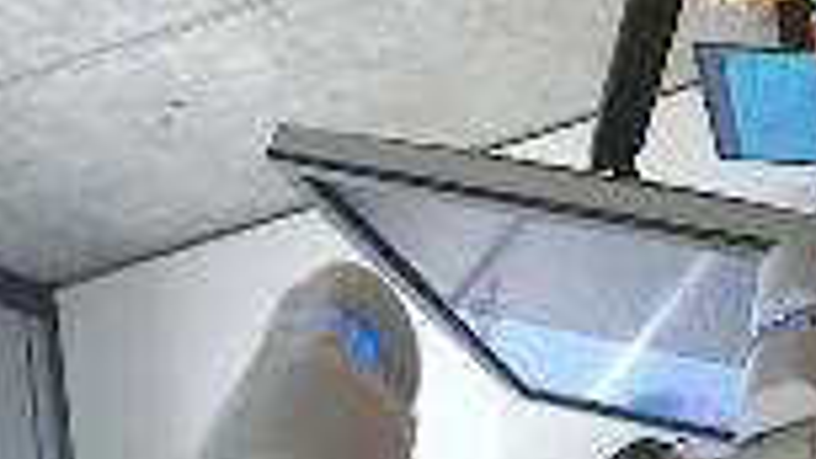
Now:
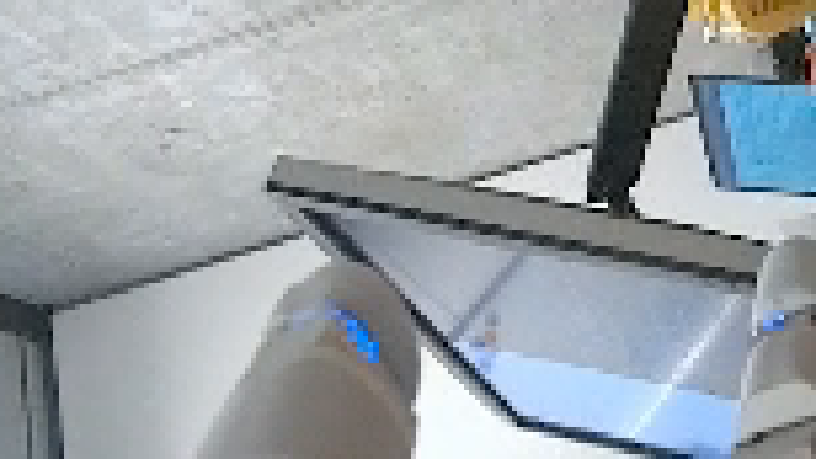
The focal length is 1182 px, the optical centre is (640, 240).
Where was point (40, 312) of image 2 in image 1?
[45, 289]
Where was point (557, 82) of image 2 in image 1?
[560, 52]
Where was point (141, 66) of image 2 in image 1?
[141, 39]
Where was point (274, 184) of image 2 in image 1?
[277, 152]
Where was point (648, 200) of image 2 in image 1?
[651, 166]
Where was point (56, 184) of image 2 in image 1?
[57, 159]
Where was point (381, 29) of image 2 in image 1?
[382, 0]
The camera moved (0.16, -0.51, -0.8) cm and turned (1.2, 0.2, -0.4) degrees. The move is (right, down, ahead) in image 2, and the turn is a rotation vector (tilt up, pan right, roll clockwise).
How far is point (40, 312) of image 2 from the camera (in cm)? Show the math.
Match in image 1: (45, 289)
Lens distortion: small
With the camera's turn undone = (45, 289) rotated by (-1.2, -0.2, 0.4) degrees = (39, 310)
Parallax in y = 310 - 312 = -2 px, too small to triangulate
Depth ≈ 253.1 cm
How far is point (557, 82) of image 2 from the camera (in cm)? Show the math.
Match in image 1: (560, 52)
Lens distortion: small, but non-square pixels can throw off triangulation
Depth ≈ 224.5 cm
